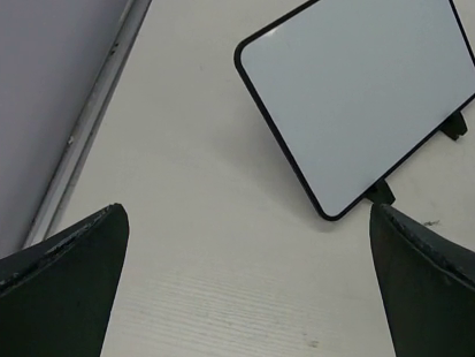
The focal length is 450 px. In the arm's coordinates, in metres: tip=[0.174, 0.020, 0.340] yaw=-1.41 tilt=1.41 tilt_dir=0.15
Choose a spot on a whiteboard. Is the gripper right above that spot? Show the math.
Whiteboard: pixel (361, 73)
Going straight down, the gripper lands at: (236, 351)
Offset right in the picture ≈ 0.121 m
Offset up in the picture ≈ 0.267 m
Picture right, in the arm's axes = (cos(yaw), sin(yaw)) = (cos(-1.41), sin(-1.41)) = (0.160, -0.987)
Picture up, in the arm's axes = (-sin(yaw), cos(yaw)) = (0.987, 0.160)
Move = offset right × picture right + offset up × picture up = 0.121 × (0.160, -0.987) + 0.267 × (0.987, 0.160) = (0.283, -0.077) m
Target = tip + move = (0.174, 0.020) + (0.283, -0.077) = (0.457, -0.057) m
Length of the move = √(0.283² + (-0.077)²) = 0.293 m
Lined up (within 0.02 m)? 0.293 ≥ 0.02, so no
